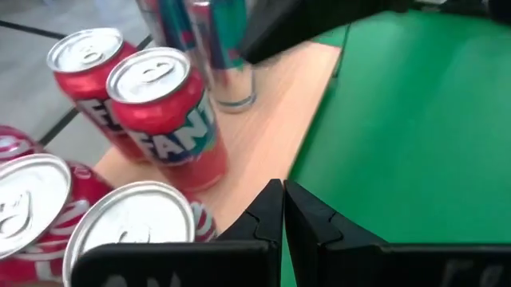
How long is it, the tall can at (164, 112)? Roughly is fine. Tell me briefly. Estimated 0.13m.
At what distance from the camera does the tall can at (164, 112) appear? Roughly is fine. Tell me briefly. Maybe 0.16m.
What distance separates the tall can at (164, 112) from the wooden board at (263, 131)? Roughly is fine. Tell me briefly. It comes to 0.14m.
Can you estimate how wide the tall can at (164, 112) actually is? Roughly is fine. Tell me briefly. The tall can at (164, 112): about 0.06m.
